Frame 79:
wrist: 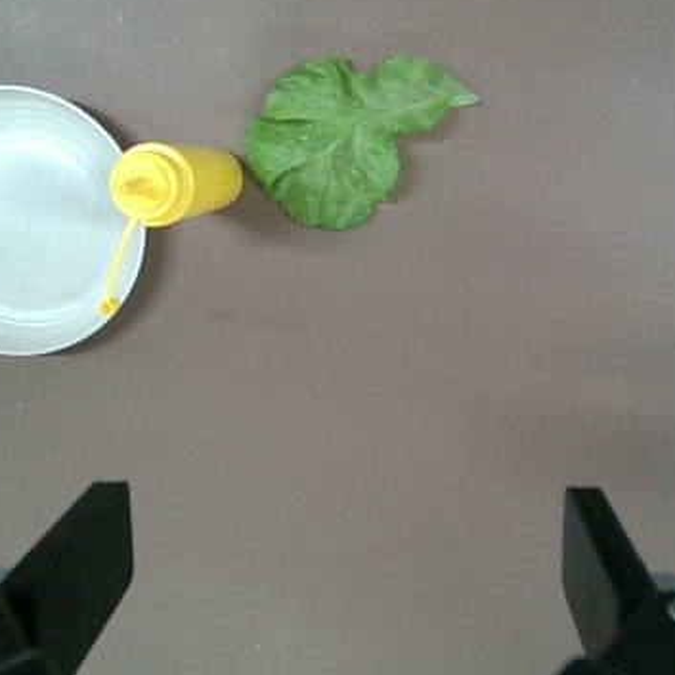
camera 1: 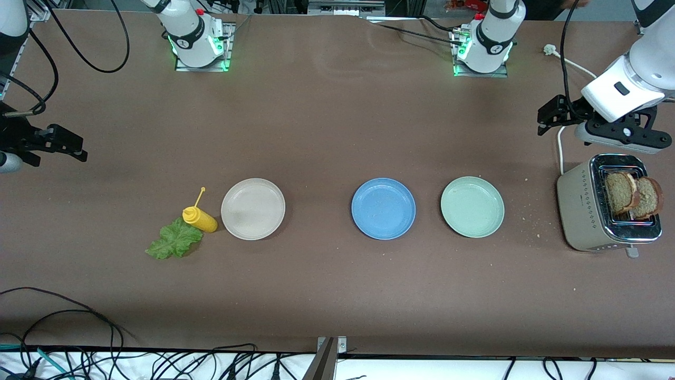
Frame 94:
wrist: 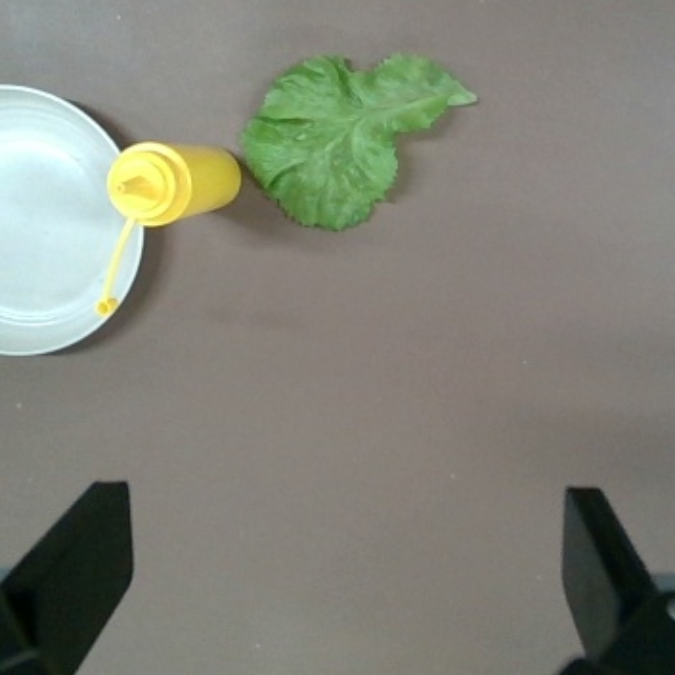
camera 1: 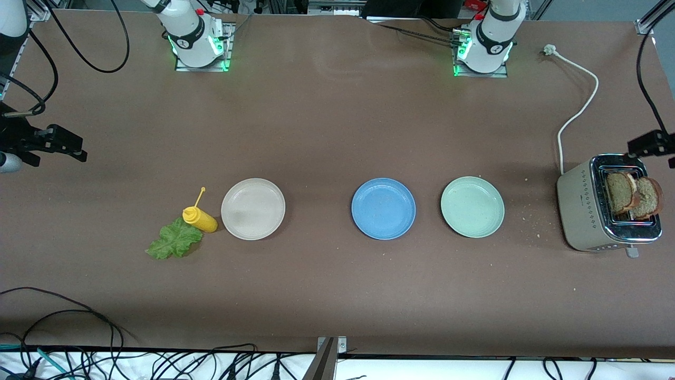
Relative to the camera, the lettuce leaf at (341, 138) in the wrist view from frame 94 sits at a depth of fifty-four centimetres.
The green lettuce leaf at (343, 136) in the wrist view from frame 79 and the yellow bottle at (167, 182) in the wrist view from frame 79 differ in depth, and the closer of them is the yellow bottle.
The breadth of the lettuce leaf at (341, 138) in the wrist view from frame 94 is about fourteen centimetres.
